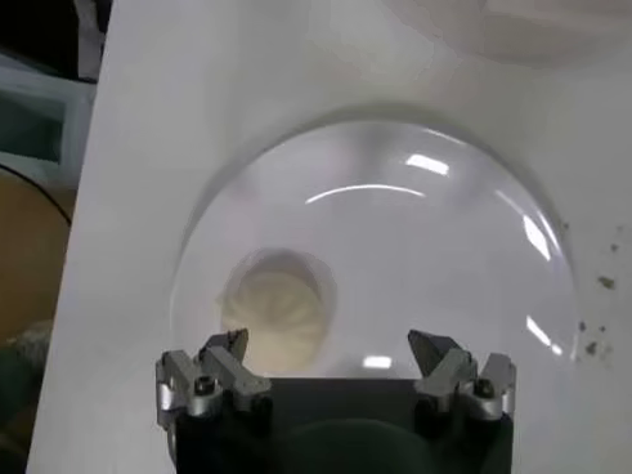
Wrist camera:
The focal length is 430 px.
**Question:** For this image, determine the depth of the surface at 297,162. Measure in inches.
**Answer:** 12.9 in

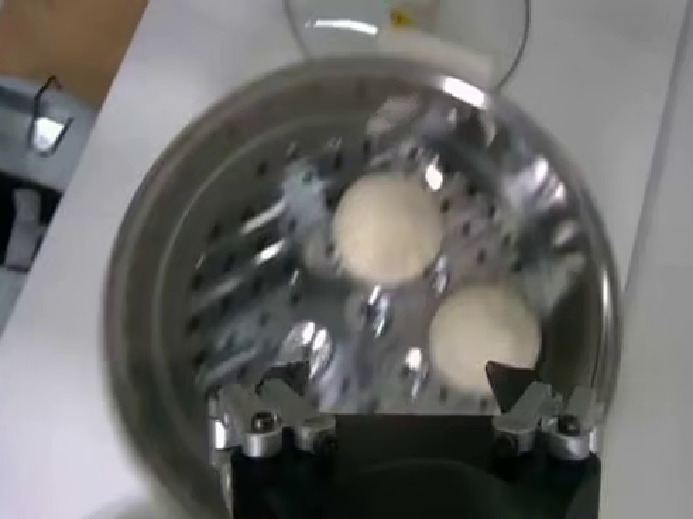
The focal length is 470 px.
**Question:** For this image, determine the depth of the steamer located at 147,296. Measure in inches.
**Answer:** 11.4 in

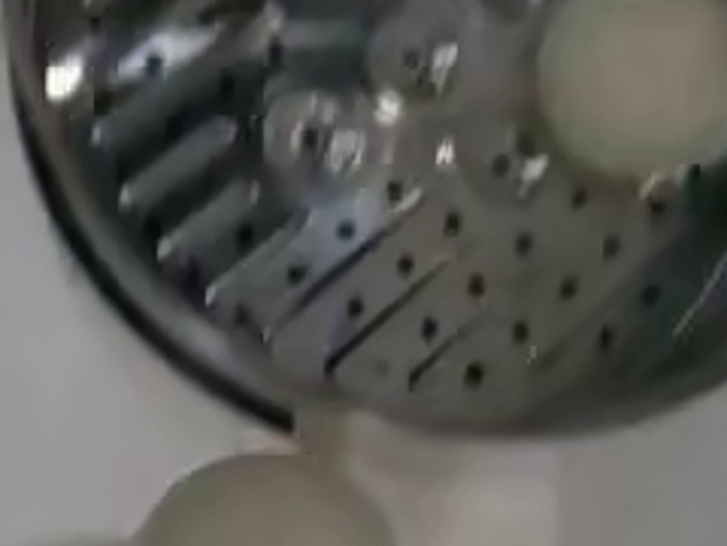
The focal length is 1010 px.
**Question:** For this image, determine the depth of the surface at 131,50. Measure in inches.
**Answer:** 14.3 in

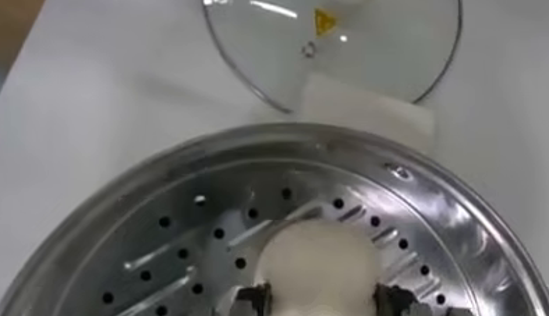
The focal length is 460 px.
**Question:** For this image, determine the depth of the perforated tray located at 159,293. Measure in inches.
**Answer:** 10.8 in

